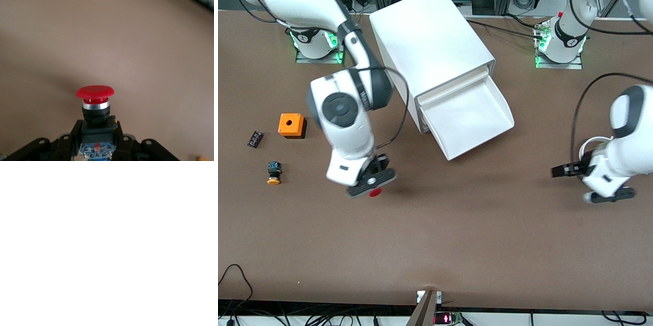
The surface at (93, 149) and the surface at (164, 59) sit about 32.3 centimeters from each other.
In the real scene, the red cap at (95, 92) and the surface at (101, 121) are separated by 3.0 centimeters, point to point.
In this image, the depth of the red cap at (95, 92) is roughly 12.8 centimeters.
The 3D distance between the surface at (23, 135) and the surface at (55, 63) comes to 21.0 centimeters.
